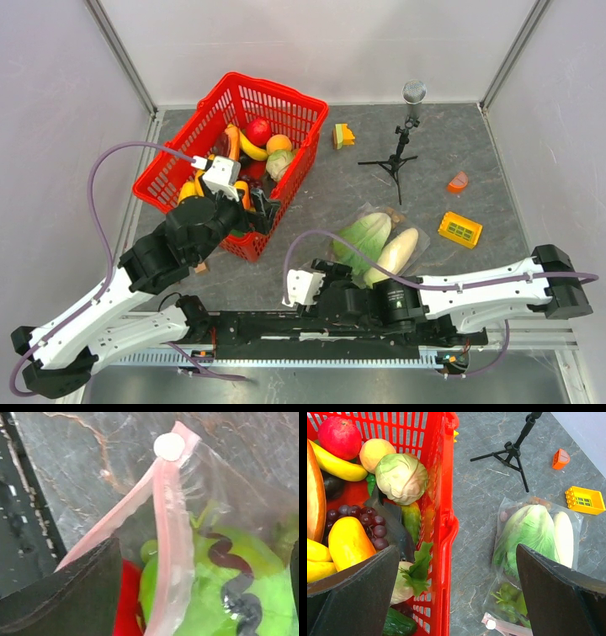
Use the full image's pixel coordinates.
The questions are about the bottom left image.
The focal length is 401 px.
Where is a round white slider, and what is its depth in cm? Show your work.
Pixel: (169, 446)
Edge pixels: (155, 440), (182, 451)
Size in the image = √((182 − 155)² + (451 − 440)²) = 29 px
Actual size ≈ 1.7 cm
Depth = focal length × actual size / size in the image = 401 × 1.7 / 29 = 23.5 cm
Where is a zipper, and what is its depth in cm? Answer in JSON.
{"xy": [166, 527], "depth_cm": 17.6}
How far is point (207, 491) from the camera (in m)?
0.32
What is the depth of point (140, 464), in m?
0.30
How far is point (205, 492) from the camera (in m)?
0.32
